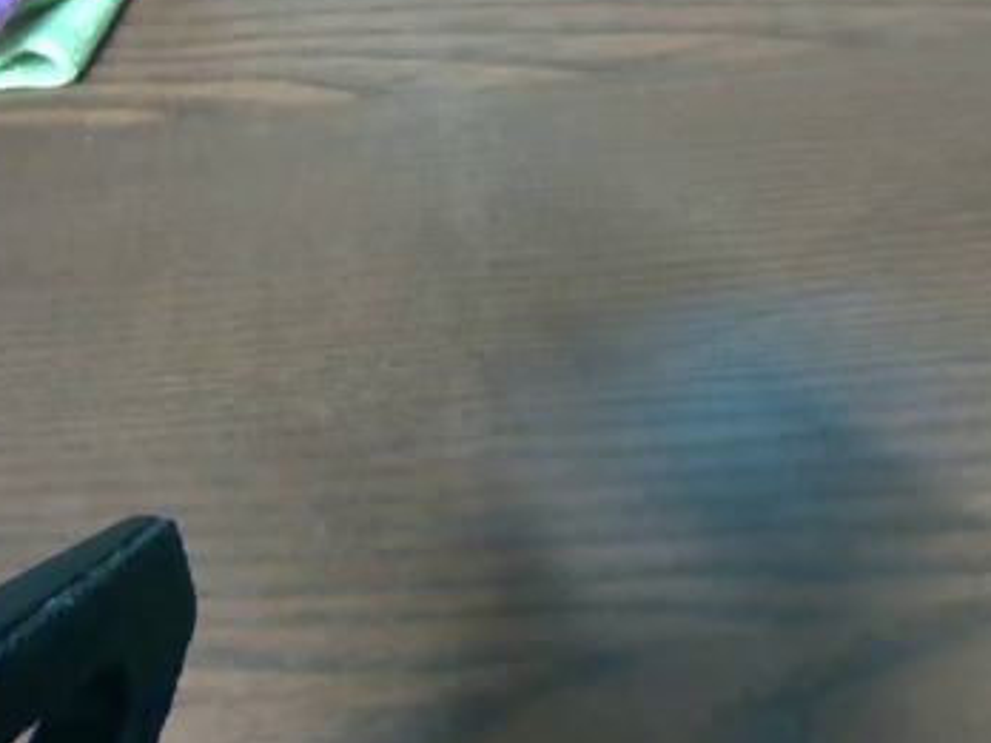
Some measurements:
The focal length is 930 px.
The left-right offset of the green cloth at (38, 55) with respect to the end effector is nineteen centimetres to the left.
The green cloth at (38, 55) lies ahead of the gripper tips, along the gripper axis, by twenty-three centimetres.
